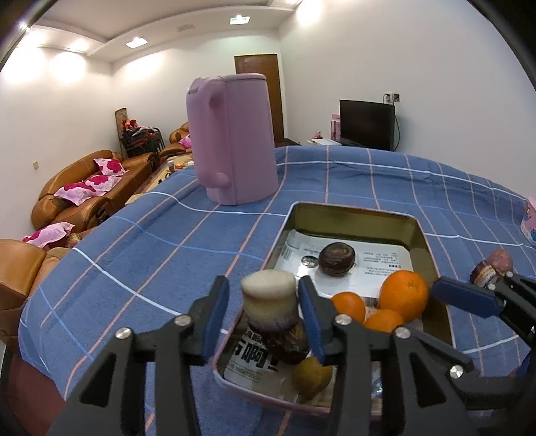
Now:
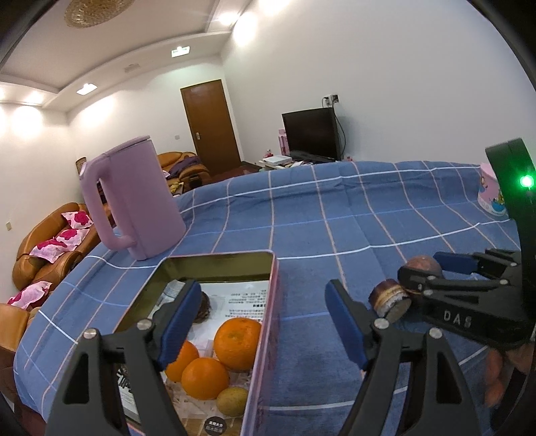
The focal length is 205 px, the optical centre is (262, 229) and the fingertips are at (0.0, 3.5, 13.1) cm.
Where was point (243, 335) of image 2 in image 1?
[418, 285]
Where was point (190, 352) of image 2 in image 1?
[363, 305]
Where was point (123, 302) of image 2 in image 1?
[216, 247]
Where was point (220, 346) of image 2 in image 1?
[394, 295]
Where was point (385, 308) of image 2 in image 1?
[485, 280]
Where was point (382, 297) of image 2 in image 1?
[483, 272]
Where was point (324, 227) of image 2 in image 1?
[419, 211]
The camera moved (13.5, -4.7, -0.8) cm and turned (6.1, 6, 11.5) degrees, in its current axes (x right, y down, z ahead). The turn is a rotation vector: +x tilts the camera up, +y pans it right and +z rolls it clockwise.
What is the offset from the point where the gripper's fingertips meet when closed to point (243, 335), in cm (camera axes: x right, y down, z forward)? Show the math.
In image 1: (418, 285)
Lens distortion: too large to triangulate
Depth ≈ 14.1 cm
Right of the camera ≈ -1.5 cm
Down from the camera ≈ 8.1 cm
From the fingertips = (right, down, depth) - fingertips = (-1.5, 8.1, 14.1) - (0.0, 3.5, 13.1) = (-1.5, 4.6, 1.0) cm
Would closing now pinch that exact spot? no
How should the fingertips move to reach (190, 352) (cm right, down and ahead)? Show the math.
In image 1: (363, 305)
Lens distortion: too large to triangulate
Depth ≈ 14.4 cm
Right of the camera ≈ -6.1 cm
Down from the camera ≈ 10.5 cm
From the fingertips = (right, down, depth) - fingertips = (-6.1, 10.5, 14.4) - (0.0, 3.5, 13.1) = (-6.1, 7.0, 1.3) cm
Would closing now pinch that exact spot? no
